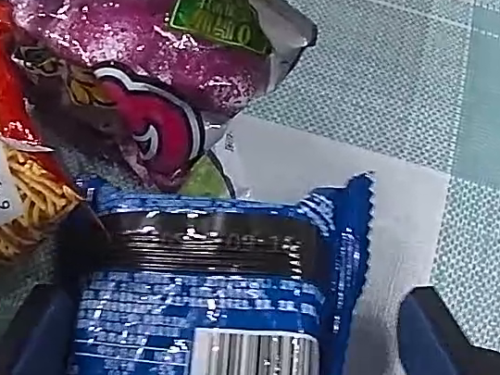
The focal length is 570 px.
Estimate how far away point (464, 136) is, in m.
0.18
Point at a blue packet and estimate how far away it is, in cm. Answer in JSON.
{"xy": [210, 306], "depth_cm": 11.7}
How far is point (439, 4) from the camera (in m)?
0.21
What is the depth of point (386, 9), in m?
0.21
